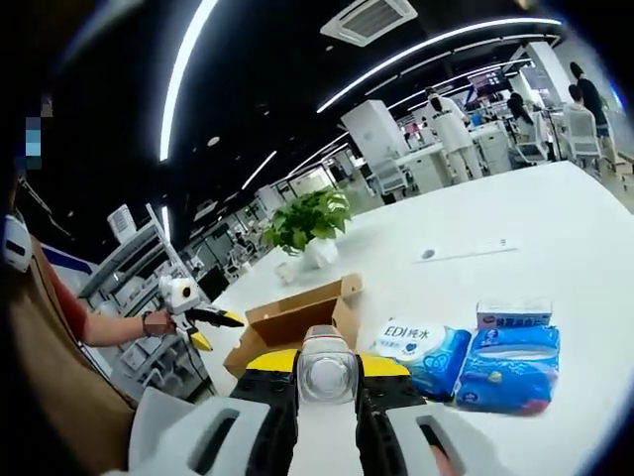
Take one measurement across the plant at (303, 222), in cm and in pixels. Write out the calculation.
Physical size ≈ 36.8 cm
Edge pixels: (265, 240), (348, 202)
Size in pixels = √((348 - 265)² + (240 - 202)²) = 91 px
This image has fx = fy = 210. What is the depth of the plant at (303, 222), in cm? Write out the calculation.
Distance from the camera = focal length × physical size / size in pixels = 210 × 36.8 / 91 = 84.9 cm
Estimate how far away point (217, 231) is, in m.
5.43
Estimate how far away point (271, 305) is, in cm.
64.3
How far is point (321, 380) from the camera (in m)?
0.08
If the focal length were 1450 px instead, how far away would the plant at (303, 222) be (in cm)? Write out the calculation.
Distance from the camera = focal length × physical size / size in pixels = 1450 × 36.8 / 91 = 586.4 cm
